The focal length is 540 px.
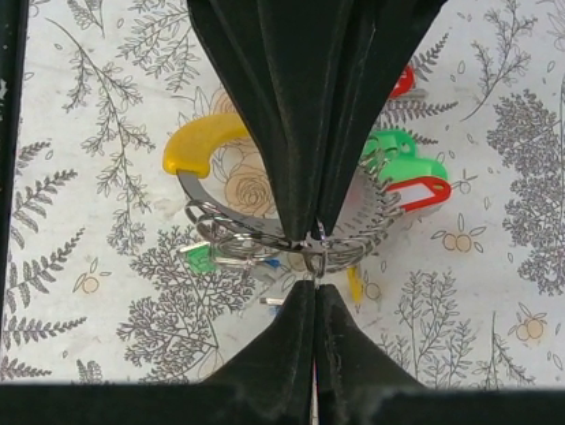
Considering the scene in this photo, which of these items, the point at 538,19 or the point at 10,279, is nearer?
the point at 10,279

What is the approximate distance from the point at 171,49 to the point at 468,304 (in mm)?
208

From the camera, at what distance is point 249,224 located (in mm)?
189

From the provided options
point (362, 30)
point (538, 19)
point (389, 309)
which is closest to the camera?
point (362, 30)

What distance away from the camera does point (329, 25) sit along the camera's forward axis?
0.110 meters

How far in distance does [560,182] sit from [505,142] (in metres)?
0.040

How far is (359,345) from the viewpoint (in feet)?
0.319

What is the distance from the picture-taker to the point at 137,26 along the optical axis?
0.290 meters

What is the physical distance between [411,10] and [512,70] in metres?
0.229

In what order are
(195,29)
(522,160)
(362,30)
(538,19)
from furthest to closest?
(538,19) > (522,160) > (195,29) > (362,30)

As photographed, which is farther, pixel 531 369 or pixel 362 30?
pixel 531 369

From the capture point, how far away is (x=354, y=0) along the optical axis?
4.49 inches

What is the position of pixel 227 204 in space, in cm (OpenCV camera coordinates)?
(-2.8, -0.4, 27.5)

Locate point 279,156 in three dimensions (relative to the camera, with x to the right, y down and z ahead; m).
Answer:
(-0.001, -0.015, 0.147)

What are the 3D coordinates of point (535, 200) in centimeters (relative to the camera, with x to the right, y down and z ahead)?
(14.4, -0.7, 29.5)

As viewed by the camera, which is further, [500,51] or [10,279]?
[500,51]

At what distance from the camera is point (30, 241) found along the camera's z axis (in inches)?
10.25

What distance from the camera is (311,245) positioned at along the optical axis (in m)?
0.186

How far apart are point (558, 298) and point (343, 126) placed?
0.704 feet

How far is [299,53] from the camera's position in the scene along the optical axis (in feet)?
0.375

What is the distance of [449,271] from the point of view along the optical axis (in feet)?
0.920

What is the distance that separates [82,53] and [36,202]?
0.080 metres

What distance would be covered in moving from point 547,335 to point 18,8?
32.8cm
